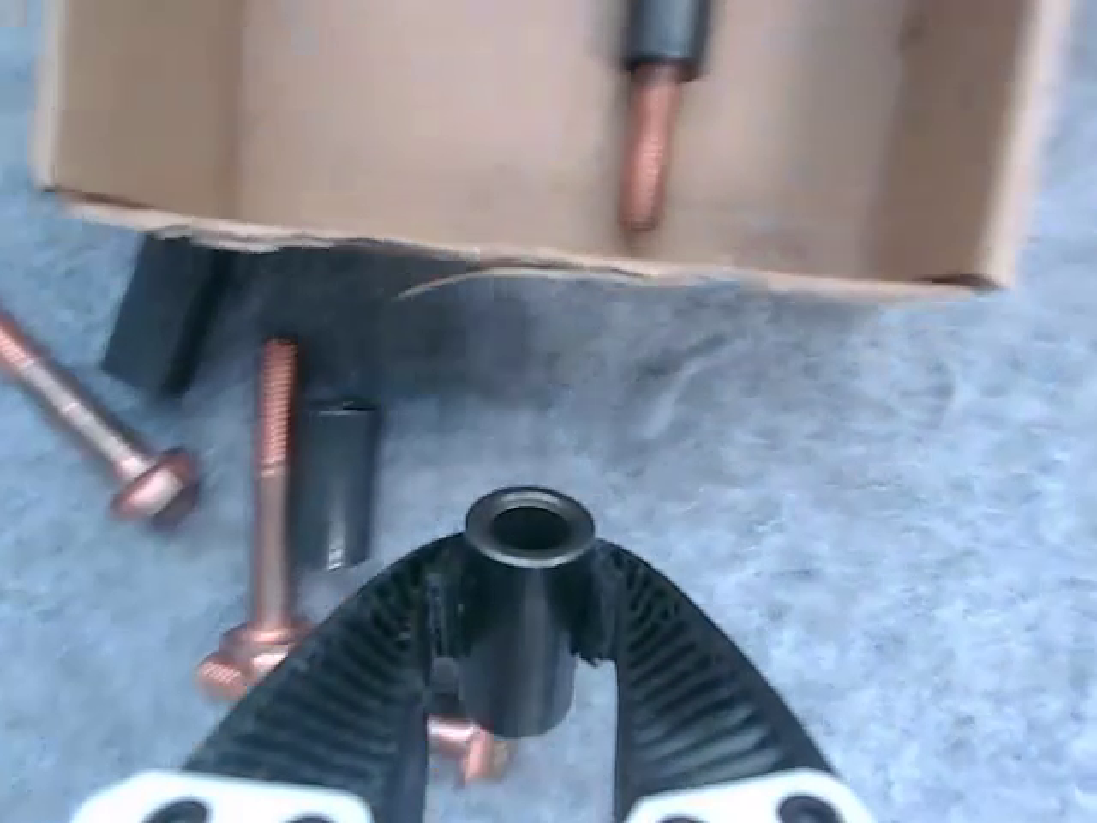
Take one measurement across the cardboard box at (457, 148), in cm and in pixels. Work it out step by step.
True size ≈ 15.3 cm
Edge pixels: (35, 148), (1037, 148)
Apparent size = 1037 − 35 = 1002 px
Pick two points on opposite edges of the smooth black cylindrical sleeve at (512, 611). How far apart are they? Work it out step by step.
True size ≈ 1.8 cm
Edge pixels: (459, 605), (580, 620)
Apparent size = √((580 − 459)² + (620 − 605)²) = 122 px
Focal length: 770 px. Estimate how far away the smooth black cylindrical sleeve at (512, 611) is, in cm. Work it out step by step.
Distance = focal length × true size / apparent size = 770 × 1.8 / 122 = 11.4 cm
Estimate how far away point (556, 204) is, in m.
0.17
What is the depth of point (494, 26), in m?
0.16
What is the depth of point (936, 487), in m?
0.17
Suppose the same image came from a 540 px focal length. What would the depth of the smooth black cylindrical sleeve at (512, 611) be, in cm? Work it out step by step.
Distance = focal length × true size / apparent size = 540 × 1.8 / 122 = 8.0 cm
